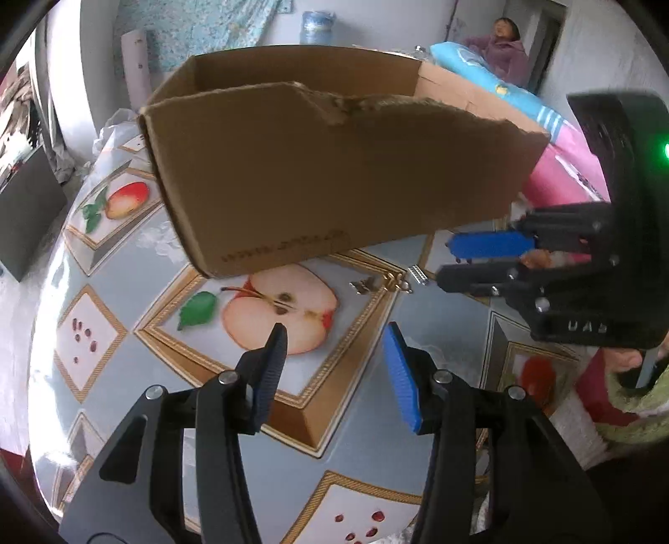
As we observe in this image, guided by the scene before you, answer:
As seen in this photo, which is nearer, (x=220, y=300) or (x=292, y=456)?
(x=292, y=456)

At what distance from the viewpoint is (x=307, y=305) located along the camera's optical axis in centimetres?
15.6

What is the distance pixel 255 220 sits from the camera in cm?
12.8

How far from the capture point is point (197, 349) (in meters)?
0.128

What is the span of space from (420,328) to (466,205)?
0.113m

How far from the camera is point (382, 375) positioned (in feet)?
0.444

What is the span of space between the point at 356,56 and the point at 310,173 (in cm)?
25.4

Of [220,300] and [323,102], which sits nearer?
[323,102]

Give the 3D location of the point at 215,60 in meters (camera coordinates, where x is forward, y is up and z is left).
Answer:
(0.186, 0.220, 0.129)

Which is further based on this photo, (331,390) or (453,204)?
(453,204)

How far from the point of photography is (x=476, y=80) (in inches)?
22.31

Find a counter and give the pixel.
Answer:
(105, 427)

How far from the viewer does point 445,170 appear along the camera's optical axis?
148 mm

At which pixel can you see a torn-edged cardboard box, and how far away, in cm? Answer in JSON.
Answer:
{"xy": [335, 176], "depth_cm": 12.3}

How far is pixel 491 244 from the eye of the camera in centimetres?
15.0

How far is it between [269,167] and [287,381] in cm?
10.8

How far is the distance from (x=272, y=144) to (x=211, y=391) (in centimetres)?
9.5

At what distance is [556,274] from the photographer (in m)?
0.088

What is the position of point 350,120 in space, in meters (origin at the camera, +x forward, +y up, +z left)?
(0.098, 0.063, -0.006)
